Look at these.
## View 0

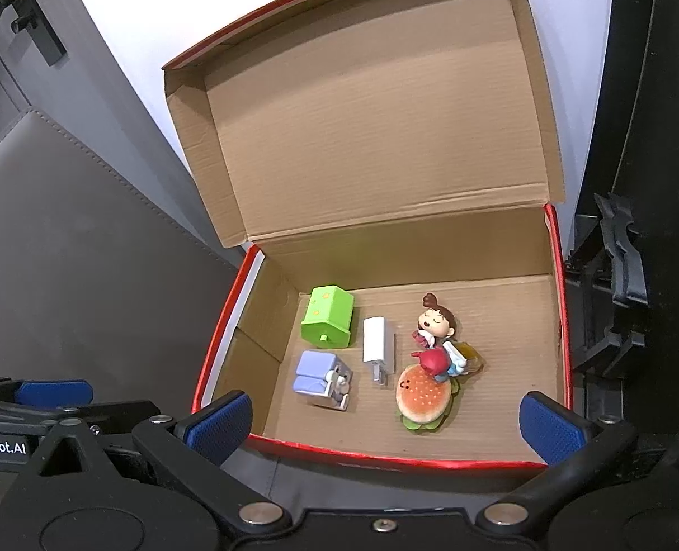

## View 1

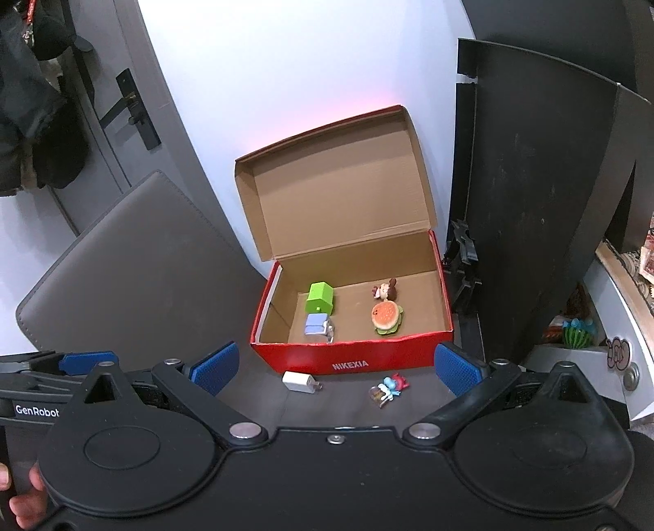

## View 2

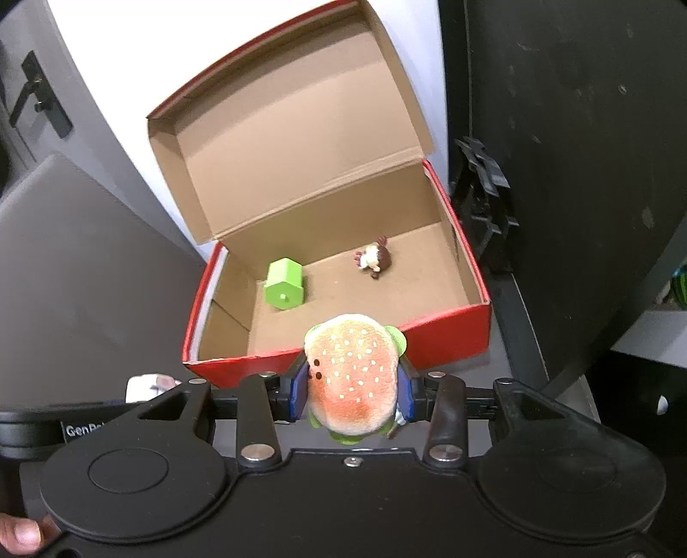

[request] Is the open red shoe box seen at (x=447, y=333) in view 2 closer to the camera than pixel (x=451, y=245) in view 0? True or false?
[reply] True.
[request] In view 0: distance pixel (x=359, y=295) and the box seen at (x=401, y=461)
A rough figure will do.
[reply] Approximately 249 mm.
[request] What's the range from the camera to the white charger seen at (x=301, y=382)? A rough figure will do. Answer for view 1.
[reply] Approximately 475 mm.
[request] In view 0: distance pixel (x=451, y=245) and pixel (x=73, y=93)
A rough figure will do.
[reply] Approximately 557 mm.
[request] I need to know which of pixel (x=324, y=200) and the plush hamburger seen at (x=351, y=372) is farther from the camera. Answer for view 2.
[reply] Pixel (x=324, y=200).
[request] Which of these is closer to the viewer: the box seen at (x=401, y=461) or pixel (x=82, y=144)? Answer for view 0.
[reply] The box seen at (x=401, y=461).
